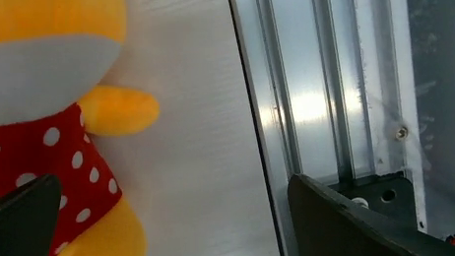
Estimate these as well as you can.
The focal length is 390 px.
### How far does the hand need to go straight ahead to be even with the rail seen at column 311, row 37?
9.2 centimeters

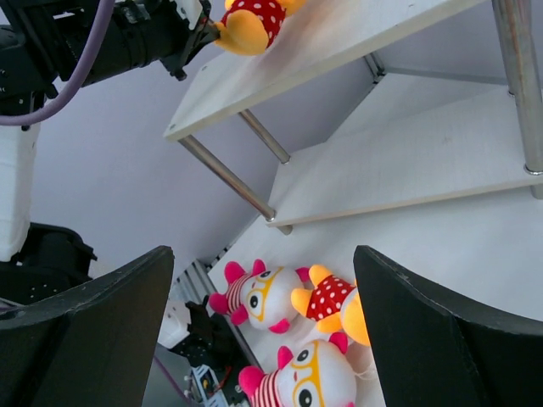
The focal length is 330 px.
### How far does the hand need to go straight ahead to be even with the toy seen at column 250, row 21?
35.1 centimeters

